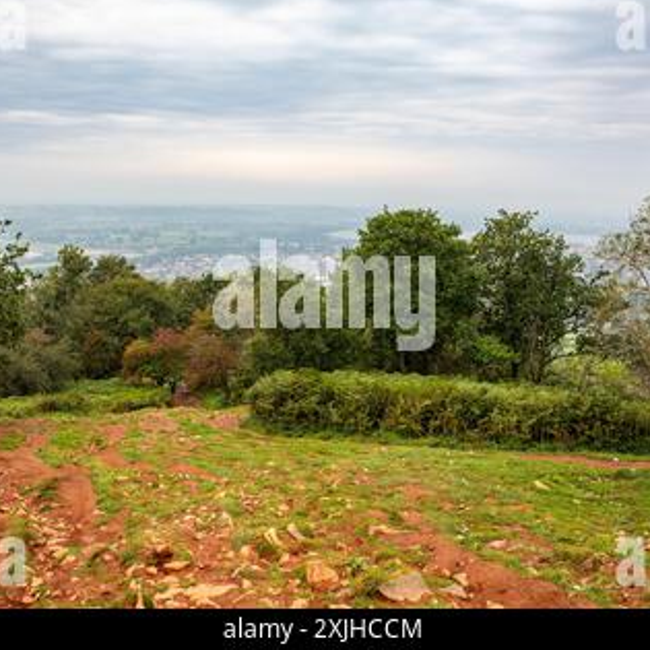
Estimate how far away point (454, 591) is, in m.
9.000
